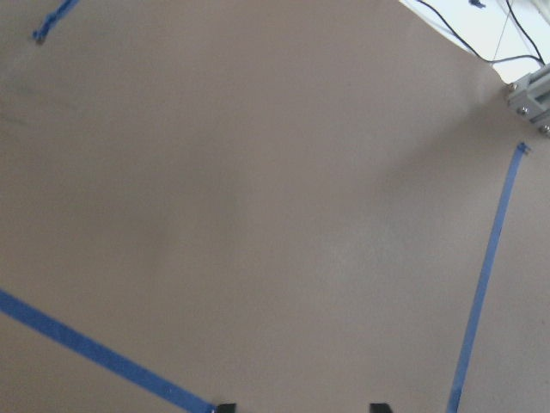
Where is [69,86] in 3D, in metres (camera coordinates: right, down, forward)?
(-0.142, -0.084, 0.274)

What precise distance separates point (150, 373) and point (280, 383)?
8.5cm

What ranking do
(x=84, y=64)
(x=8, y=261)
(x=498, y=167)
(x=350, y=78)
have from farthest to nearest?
(x=498, y=167), (x=350, y=78), (x=84, y=64), (x=8, y=261)

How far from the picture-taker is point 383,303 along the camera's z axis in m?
0.31

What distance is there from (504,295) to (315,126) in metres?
0.22

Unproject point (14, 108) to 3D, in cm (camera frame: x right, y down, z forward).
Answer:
(-17.0, -6.5, 25.9)

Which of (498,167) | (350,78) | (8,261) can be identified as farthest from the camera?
(498,167)

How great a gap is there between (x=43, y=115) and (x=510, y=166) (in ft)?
1.35

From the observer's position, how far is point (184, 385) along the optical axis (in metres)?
0.25

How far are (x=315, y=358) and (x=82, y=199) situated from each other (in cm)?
19.0

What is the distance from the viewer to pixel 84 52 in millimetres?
284

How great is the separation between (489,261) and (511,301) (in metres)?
0.04

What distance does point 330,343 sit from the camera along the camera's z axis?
0.29m

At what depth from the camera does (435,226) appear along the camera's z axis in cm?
34.7

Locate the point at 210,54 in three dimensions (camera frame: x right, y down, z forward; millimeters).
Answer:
(-51, -123, 318)

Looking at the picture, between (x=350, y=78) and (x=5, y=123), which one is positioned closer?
(x=5, y=123)

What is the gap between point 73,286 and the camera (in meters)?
0.24

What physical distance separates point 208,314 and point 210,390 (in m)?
0.05

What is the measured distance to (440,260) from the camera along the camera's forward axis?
33.9 cm

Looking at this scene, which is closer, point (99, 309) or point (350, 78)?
point (99, 309)

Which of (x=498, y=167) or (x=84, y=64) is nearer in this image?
(x=84, y=64)

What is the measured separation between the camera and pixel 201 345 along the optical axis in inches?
10.19

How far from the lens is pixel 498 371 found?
1.076 ft
